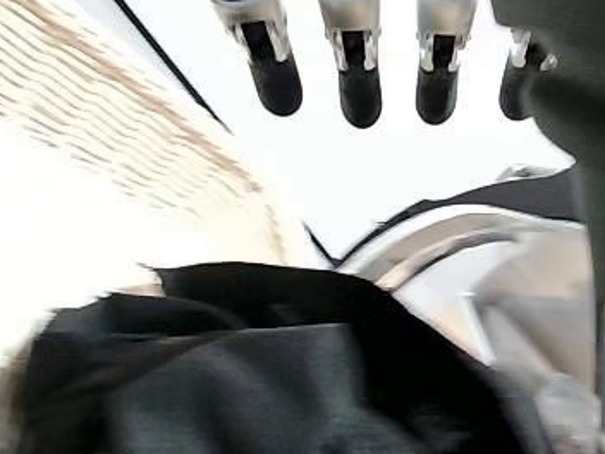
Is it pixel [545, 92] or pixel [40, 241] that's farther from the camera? Pixel [40, 241]
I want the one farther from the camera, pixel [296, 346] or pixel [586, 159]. Pixel [296, 346]
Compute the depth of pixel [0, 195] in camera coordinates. About 25.7 cm
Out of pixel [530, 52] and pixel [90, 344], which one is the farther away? Pixel [90, 344]
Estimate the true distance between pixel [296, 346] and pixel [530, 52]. About 12.5 cm
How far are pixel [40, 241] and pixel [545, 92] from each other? About 24.4 cm
